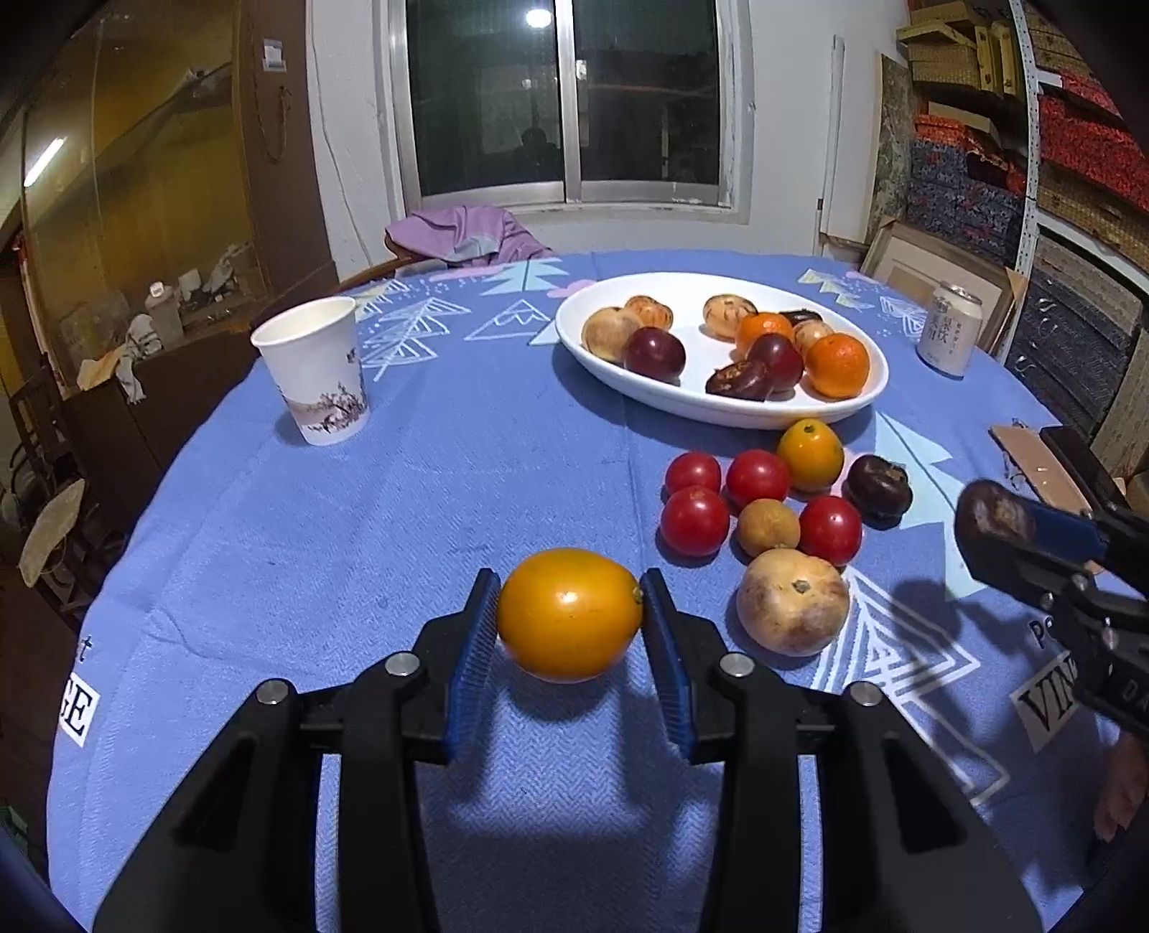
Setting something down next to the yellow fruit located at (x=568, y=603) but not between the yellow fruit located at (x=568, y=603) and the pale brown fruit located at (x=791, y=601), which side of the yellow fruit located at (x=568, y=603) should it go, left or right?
left
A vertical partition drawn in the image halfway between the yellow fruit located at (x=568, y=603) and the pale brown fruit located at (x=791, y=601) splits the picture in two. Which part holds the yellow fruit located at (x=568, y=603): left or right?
left
